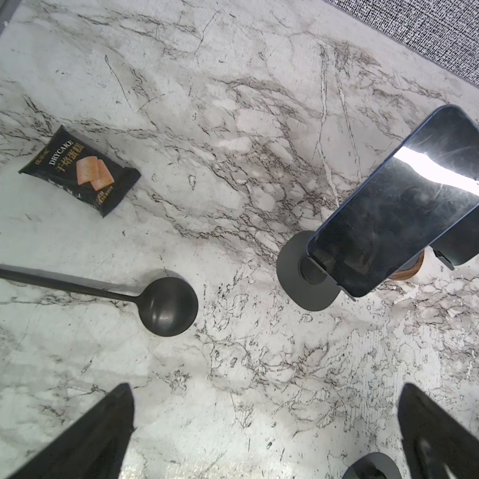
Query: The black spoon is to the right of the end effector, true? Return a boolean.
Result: False
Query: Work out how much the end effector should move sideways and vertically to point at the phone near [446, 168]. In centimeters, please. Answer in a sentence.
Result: The offset is 13.1 centimeters to the right and 4.7 centimeters up.
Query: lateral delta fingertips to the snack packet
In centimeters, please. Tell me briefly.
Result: 16.5 centimeters to the left.
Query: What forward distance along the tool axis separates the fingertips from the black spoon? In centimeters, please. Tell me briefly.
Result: 12.3 centimeters from the fingertips.
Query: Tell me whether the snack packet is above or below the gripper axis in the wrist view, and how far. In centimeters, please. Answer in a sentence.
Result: It's 4.2 centimeters up.
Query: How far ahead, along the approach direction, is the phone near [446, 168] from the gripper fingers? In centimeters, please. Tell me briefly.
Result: 13.0 centimeters ahead.
